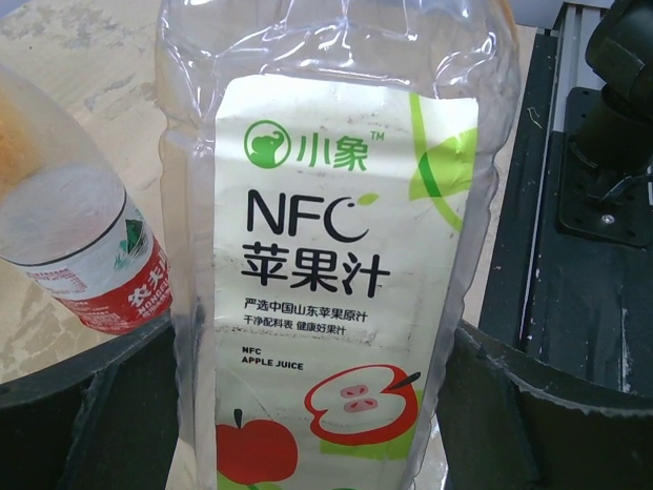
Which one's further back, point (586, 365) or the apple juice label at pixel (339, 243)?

Point (586, 365).

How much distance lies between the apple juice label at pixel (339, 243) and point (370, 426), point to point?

1.9 inches.

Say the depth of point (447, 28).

3.1 inches.

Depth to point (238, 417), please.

4.0 inches.

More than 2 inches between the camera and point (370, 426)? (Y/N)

Y.

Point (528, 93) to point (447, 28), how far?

17.5 inches.

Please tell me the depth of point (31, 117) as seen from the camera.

6.2 inches.

